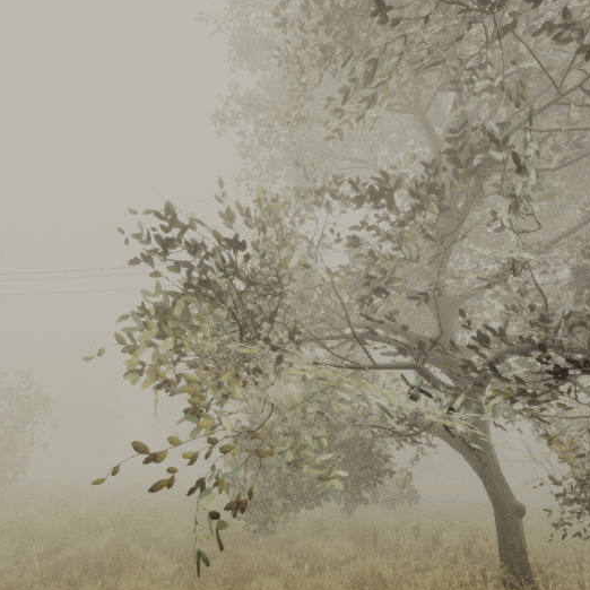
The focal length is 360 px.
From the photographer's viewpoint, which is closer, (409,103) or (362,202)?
(362,202)

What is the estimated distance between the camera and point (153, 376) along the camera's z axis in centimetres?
341

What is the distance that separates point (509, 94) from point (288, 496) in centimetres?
894

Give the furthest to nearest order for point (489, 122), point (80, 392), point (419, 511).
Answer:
point (80, 392), point (419, 511), point (489, 122)

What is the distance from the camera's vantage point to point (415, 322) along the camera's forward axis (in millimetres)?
11729

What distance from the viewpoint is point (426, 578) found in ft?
18.6

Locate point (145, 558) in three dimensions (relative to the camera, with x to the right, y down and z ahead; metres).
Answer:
(-2.59, 4.55, 5.93)

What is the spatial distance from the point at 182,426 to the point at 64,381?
1620 centimetres

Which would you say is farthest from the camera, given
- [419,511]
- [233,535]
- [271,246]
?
[419,511]

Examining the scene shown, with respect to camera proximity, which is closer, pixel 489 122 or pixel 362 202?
pixel 489 122

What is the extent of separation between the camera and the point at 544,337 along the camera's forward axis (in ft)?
15.0

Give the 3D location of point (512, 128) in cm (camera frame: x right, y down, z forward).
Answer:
(305, -235, 545)

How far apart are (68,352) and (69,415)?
712 centimetres

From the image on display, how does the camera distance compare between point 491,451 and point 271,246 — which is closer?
point 271,246

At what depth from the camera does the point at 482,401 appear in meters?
4.96

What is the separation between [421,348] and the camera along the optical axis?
16.7 ft

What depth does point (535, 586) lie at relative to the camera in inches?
225

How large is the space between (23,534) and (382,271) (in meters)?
8.64

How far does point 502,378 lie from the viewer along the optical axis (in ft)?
12.4

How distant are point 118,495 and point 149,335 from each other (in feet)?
49.9
